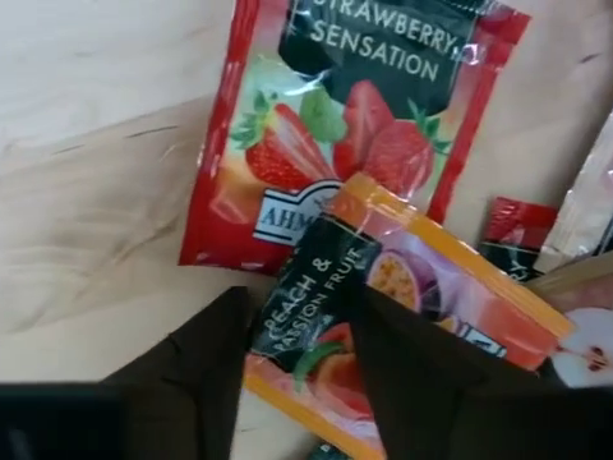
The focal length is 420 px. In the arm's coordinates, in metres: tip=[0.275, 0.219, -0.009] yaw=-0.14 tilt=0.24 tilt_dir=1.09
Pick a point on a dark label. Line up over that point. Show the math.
Dark label: at (303, 313)
Where the gripper would land: (302, 306)
Offset right in the image ≈ -0.001 m
Offset up in the image ≈ 0.002 m
Image right, in the arm's axes = (cos(yaw), sin(yaw)) = (cos(-0.14), sin(-0.14)) = (0.990, -0.140)
Image up, in the arm's axes = (-sin(yaw), cos(yaw)) = (0.140, 0.990)
Move = offset right * image right + offset up * image up = -0.001 * (0.990, -0.140) + 0.002 * (0.140, 0.990) = (-0.001, 0.002) m
Target = tip + move = (0.275, 0.219) + (-0.001, 0.002) = (0.274, 0.221) m
Length of the move = sqrt((-0.001)^2 + 0.002^2) = 0.002 m
Lined up already (within 0.02 m)? 0.002 < 0.02, so yes
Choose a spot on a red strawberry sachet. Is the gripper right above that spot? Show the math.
Red strawberry sachet: at (350, 115)
Where the gripper would land: (302, 306)
Offset right in the image ≈ 0.009 m
Offset up in the image ≈ 0.048 m
Image right, in the arm's axes = (cos(yaw), sin(yaw)) = (cos(-0.14), sin(-0.14)) = (0.990, -0.140)
Image up, in the arm's axes = (-sin(yaw), cos(yaw)) = (0.140, 0.990)
Move = offset right * image right + offset up * image up = 0.009 * (0.990, -0.140) + 0.048 * (0.140, 0.990) = (0.016, 0.046) m
Target = tip + move = (0.275, 0.219) + (0.016, 0.046) = (0.291, 0.265) m
Length of the move = sqrt(0.016^2 + 0.046^2) = 0.049 m
Lined up (within 0.02 m)? 0.049 >= 0.02, so no
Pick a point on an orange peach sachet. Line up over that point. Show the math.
Orange peach sachet: at (390, 276)
Where the gripper would land: (302, 306)
Offset right in the image ≈ 0.019 m
Offset up in the image ≈ 0.011 m
Image right, in the arm's axes = (cos(yaw), sin(yaw)) = (cos(-0.14), sin(-0.14)) = (0.990, -0.140)
Image up, in the arm's axes = (-sin(yaw), cos(yaw)) = (0.140, 0.990)
Move = offset right * image right + offset up * image up = 0.019 * (0.990, -0.140) + 0.011 * (0.140, 0.990) = (0.020, 0.008) m
Target = tip + move = (0.275, 0.219) + (0.020, 0.008) = (0.295, 0.227) m
Length of the move = sqrt(0.020^2 + 0.008^2) = 0.022 m
Lined up already (within 0.02 m)? 0.022 >= 0.02, so no
